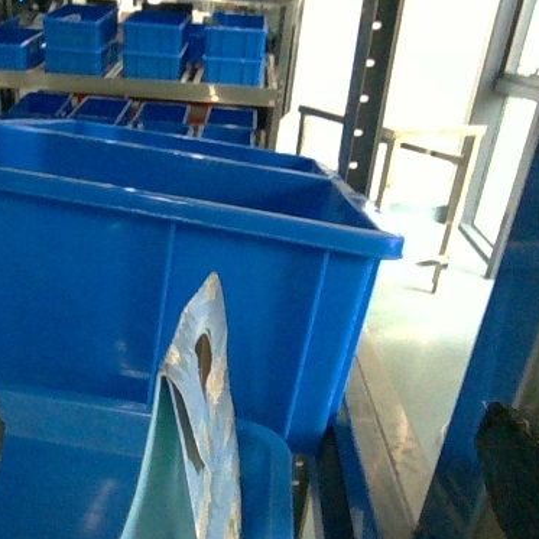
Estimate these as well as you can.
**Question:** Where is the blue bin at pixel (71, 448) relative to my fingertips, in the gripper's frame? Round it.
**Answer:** 4 inches left, 9 inches down and 8 inches forward

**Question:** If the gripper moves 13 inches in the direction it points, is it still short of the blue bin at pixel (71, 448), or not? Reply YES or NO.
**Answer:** NO

